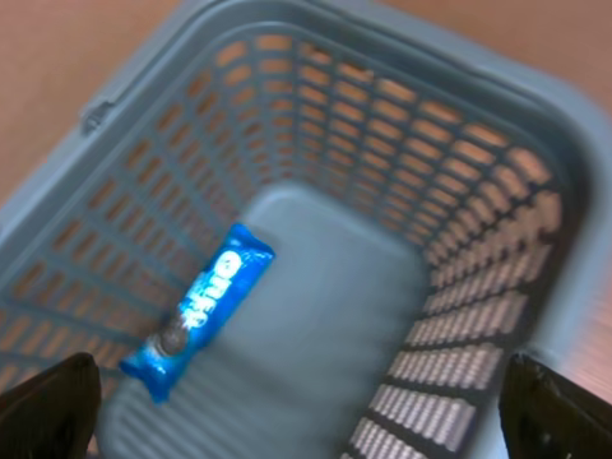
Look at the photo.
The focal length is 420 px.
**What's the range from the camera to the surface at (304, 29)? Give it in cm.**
29.4 centimetres

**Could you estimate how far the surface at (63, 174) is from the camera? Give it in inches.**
9.5 inches

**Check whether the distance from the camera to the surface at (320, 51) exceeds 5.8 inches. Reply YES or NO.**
YES

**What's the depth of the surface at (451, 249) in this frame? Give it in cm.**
39.7 centimetres

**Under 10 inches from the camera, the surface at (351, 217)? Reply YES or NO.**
NO

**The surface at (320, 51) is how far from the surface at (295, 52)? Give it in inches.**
0.9 inches

